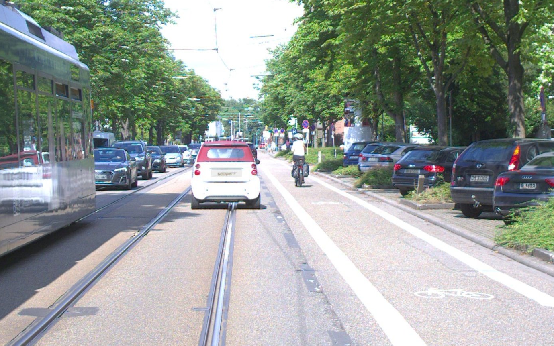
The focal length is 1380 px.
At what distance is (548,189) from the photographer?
23.3 m

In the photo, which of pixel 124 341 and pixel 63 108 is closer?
pixel 124 341

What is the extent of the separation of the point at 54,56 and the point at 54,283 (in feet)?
16.6

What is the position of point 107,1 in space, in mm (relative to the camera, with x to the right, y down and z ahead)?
(-8847, -8905, 71642)

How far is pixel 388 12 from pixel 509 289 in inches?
1333

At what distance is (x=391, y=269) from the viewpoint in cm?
1688

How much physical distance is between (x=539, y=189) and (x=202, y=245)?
21.5ft

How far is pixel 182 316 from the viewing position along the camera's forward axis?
12057mm

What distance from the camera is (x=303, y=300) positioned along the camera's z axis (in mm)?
13374

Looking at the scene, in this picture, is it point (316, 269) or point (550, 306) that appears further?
point (316, 269)

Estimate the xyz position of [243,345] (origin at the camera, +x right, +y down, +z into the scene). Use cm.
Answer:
(-25, 130, 1041)

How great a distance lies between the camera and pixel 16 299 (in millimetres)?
13460

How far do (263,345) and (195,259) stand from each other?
7406 millimetres

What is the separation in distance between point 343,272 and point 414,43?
1679 inches

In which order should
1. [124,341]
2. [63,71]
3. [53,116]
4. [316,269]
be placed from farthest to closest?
[63,71]
[53,116]
[316,269]
[124,341]

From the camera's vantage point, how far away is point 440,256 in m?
19.0

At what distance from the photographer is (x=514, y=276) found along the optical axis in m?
16.5

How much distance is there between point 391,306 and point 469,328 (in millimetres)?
1401

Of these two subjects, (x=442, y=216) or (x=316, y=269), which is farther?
(x=442, y=216)

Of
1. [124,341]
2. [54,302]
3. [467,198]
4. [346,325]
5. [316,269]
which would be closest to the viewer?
[124,341]

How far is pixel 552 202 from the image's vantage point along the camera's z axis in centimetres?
2070

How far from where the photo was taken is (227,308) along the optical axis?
12.7 meters

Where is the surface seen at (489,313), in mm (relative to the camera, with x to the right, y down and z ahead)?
(1956, 1291, 12755)
